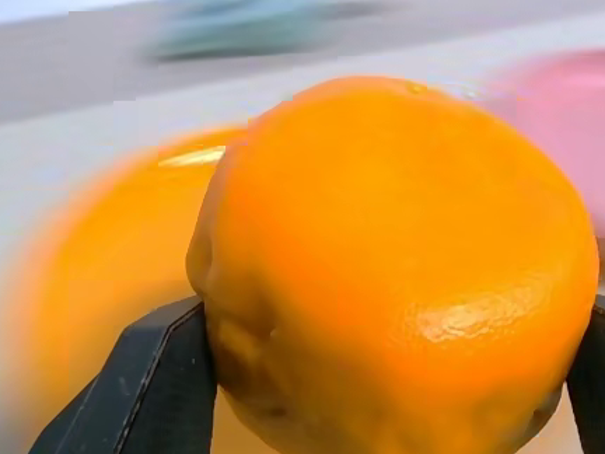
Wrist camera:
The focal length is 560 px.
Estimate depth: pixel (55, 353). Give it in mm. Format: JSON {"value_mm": 189}
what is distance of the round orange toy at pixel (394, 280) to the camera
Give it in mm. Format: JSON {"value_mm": 70}
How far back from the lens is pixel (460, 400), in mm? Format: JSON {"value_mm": 69}
